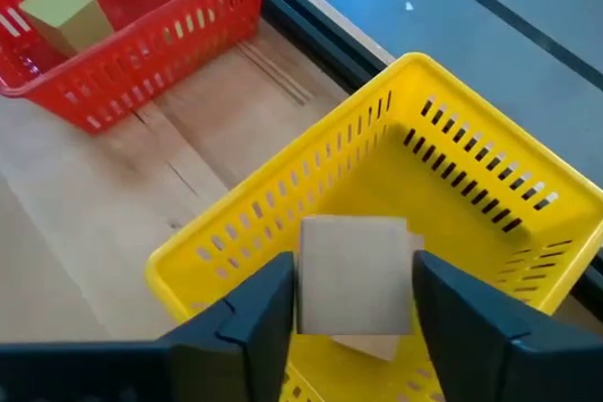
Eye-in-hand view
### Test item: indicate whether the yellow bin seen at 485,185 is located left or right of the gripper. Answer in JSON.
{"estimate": "right"}

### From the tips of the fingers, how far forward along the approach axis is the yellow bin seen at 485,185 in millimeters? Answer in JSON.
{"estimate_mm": 81}

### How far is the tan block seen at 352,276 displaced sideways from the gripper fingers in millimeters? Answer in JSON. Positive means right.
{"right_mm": -2}

